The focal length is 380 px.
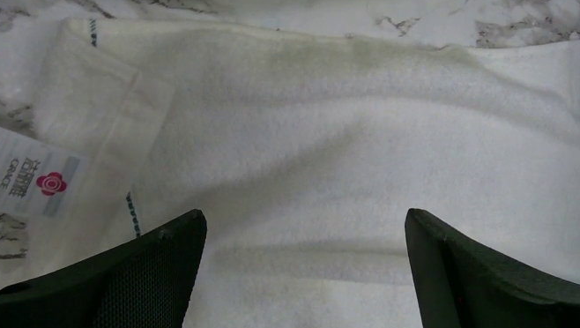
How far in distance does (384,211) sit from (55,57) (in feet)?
0.64

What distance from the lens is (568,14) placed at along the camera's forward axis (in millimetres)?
291

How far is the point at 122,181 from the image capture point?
18.4 centimetres

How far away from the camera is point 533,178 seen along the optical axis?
0.31 m

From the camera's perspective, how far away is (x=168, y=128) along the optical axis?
18.8 centimetres

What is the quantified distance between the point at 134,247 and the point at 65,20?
0.373 ft

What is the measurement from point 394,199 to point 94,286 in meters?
0.20

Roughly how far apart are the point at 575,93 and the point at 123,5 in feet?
1.15

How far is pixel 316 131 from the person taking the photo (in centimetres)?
21.9

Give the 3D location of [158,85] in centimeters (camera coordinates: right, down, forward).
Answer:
(-6.1, -3.6, 18.3)

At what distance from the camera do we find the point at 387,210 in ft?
0.82

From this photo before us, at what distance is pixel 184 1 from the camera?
0.18 meters

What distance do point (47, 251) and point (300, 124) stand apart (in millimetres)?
134

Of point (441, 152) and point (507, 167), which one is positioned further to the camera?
point (507, 167)

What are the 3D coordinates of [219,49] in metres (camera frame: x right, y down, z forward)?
(-0.034, -0.056, 0.191)

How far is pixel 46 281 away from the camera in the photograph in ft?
0.27

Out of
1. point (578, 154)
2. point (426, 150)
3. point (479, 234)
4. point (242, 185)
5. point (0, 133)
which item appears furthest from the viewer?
point (578, 154)

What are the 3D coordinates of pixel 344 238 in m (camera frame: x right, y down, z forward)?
(0.034, 0.047, 0.239)

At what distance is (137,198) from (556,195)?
341mm

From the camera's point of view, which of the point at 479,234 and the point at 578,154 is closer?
the point at 479,234

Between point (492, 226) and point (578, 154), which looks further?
point (578, 154)

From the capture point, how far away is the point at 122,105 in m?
0.18

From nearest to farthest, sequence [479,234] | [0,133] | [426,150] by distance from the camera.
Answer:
[0,133] < [426,150] < [479,234]
